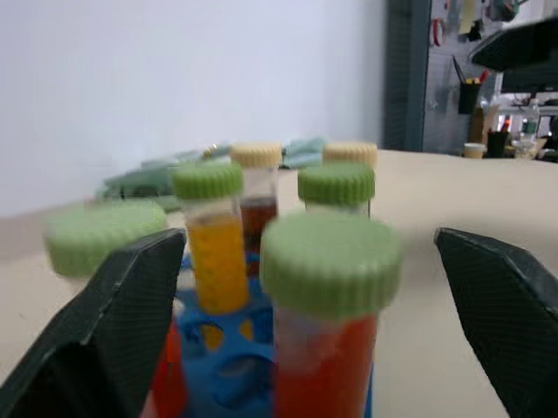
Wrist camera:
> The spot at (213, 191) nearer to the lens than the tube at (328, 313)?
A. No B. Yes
A
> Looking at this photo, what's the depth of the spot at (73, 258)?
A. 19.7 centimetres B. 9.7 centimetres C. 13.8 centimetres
B
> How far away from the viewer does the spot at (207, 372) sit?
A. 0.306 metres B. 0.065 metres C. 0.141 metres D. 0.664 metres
C
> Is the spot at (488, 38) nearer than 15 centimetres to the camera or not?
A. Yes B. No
B
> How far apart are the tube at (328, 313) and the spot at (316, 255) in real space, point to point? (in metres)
0.014 metres
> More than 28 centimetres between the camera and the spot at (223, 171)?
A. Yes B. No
B
